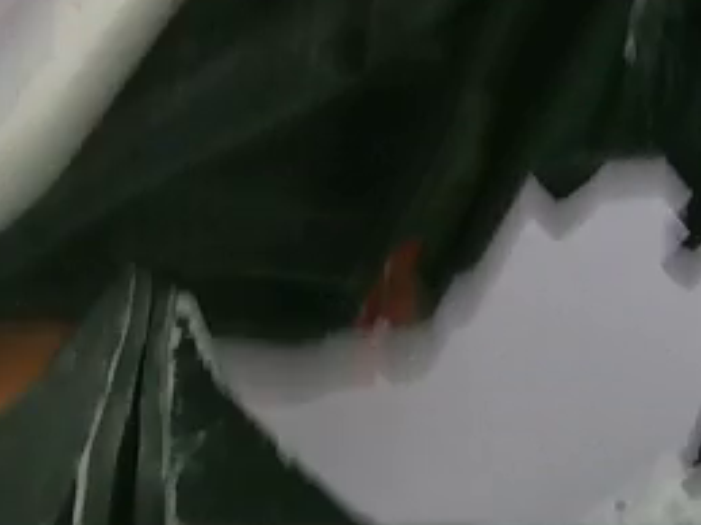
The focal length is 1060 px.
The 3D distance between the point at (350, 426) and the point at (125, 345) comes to 74.1 centimeters.
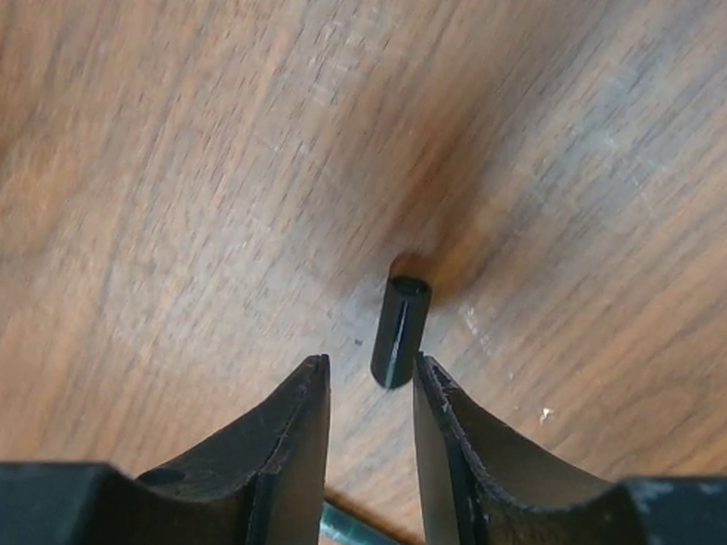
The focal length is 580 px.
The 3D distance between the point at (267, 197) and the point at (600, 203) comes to 8.4 centimeters.
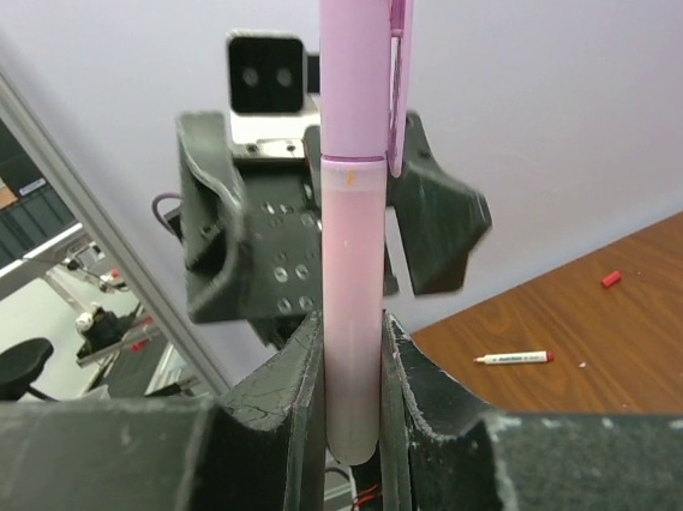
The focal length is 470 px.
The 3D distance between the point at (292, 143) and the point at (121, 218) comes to 57.2 centimeters.
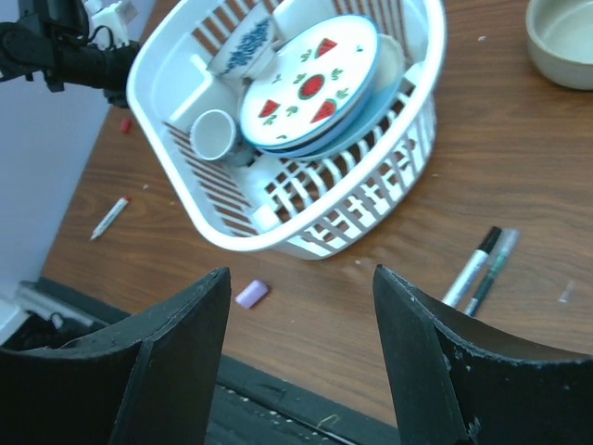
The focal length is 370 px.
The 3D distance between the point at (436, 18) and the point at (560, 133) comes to 19.5 centimeters.
